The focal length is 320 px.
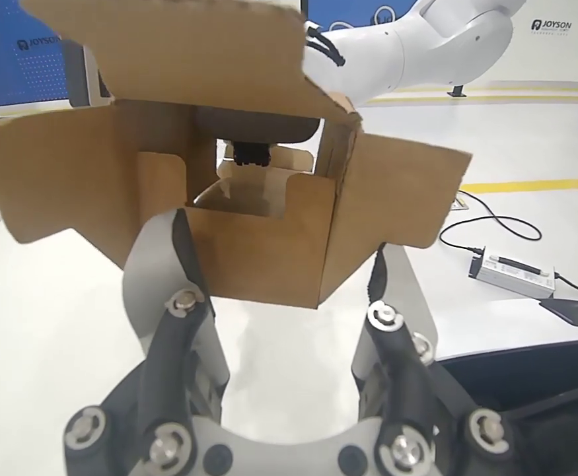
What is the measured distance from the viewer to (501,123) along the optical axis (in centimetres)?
246.8

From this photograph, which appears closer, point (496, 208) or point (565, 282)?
point (565, 282)

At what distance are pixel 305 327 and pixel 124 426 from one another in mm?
296

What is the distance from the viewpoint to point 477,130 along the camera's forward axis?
236.8 centimetres

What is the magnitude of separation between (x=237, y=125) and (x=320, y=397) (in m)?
0.25

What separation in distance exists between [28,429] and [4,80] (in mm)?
3698

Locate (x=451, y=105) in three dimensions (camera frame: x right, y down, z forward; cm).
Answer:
(147.7, -120.0, 282.4)

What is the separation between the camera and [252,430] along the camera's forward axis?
26.7cm

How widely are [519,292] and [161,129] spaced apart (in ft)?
4.49

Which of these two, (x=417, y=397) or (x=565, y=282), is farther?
(x=565, y=282)

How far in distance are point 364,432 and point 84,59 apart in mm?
232

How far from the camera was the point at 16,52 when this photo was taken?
2524mm

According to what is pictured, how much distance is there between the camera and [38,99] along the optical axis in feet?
9.23

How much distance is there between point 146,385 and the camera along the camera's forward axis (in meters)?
0.07

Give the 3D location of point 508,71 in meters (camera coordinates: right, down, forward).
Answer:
(2.132, -1.614, 2.951)

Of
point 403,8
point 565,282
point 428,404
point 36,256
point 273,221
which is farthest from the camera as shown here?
point 403,8

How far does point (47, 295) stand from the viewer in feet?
1.25

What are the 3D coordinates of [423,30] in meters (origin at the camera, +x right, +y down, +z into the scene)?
(0.158, -0.244, 0.360)

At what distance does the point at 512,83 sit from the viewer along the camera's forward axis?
3.09 metres

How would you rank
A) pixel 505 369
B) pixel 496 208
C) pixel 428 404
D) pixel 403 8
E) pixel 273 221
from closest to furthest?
pixel 428 404
pixel 273 221
pixel 505 369
pixel 496 208
pixel 403 8

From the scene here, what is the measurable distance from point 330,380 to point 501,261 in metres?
1.16

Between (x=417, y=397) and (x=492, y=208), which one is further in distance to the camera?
(x=492, y=208)

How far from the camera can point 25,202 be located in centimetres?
7.9
